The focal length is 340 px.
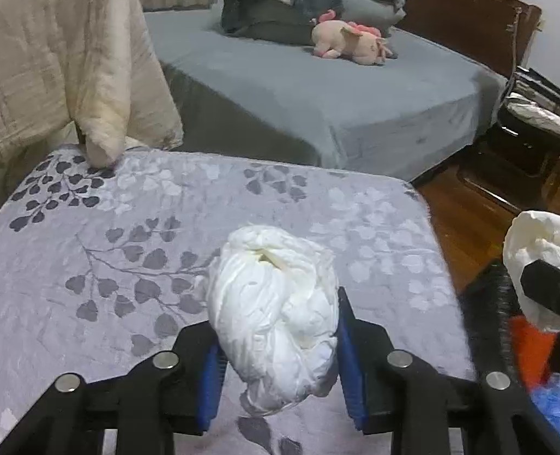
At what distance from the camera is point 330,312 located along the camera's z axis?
9.9cm

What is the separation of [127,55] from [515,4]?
95.73 inches

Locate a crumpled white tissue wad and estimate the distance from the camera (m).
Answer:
(276,319), 0.091 m

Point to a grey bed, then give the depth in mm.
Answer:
(336, 84), 871 mm

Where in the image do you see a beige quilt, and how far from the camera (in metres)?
(36,57), 0.324 metres

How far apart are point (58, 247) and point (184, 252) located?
14.7 cm

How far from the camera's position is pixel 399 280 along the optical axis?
33.8 centimetres

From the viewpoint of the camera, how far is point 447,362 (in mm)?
268

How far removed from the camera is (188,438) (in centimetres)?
20.6

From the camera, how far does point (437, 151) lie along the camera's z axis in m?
1.201

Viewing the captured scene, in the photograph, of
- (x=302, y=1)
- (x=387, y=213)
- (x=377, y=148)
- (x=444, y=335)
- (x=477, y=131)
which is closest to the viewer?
(x=444, y=335)

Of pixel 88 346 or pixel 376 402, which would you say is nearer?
pixel 376 402

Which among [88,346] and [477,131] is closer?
[88,346]

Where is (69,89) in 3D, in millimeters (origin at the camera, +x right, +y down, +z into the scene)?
(-323, -206, 404)

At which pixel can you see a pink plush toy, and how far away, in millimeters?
[353, 41], 1087 millimeters

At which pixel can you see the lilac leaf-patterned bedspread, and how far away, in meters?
[64,275], 0.288 meters

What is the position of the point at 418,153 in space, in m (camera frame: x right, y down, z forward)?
(0.484, -0.254, 1.076)

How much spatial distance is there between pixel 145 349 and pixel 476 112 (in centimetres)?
171.7

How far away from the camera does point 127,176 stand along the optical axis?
410 mm

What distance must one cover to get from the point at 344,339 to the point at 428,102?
112.7cm

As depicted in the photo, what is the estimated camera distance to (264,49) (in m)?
1.115

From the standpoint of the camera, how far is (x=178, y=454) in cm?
19.5
